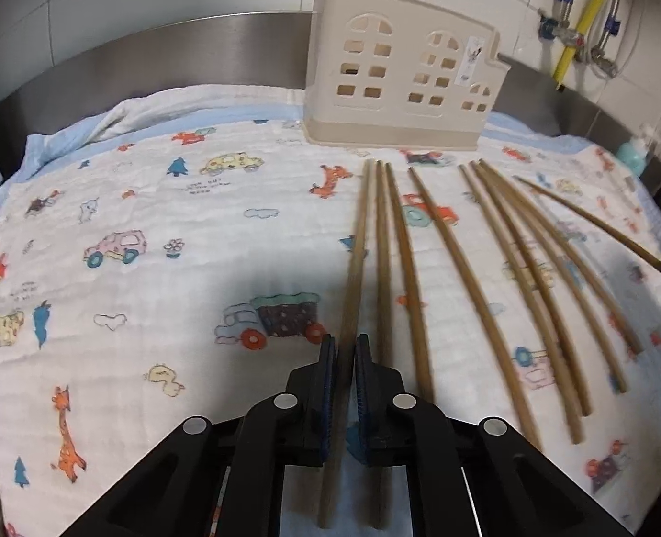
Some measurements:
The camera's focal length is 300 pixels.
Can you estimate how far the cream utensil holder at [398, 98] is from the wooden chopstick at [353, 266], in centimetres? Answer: approx. 16 cm
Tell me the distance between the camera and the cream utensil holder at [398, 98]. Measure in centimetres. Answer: approx. 22 cm
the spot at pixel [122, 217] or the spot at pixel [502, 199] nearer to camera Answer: the spot at pixel [122, 217]
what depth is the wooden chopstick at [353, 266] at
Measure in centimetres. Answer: approx. 16 cm
